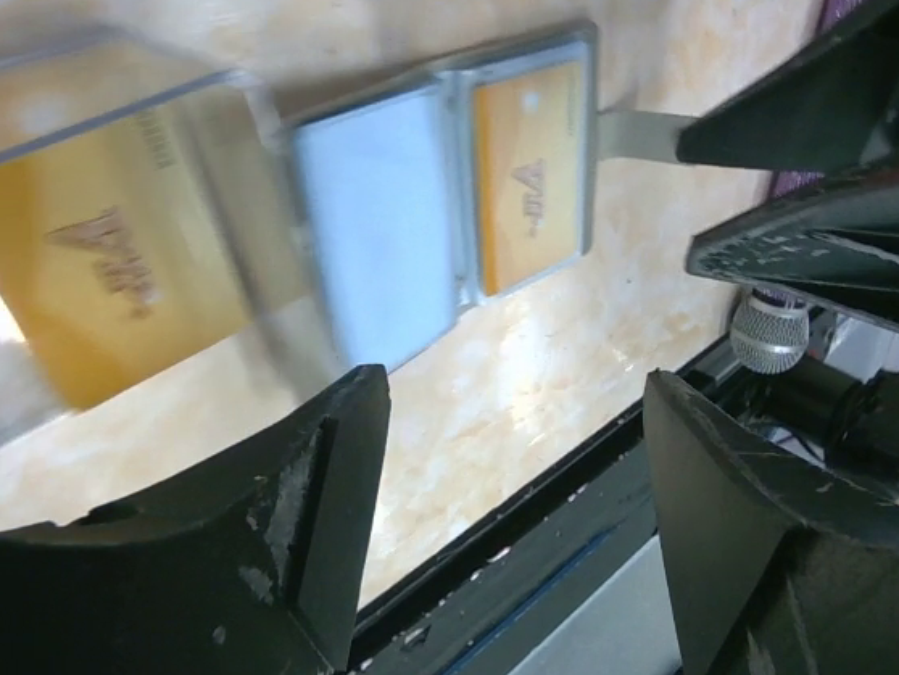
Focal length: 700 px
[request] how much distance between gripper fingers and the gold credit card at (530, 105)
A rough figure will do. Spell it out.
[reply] one hundred thirty-nine millimetres
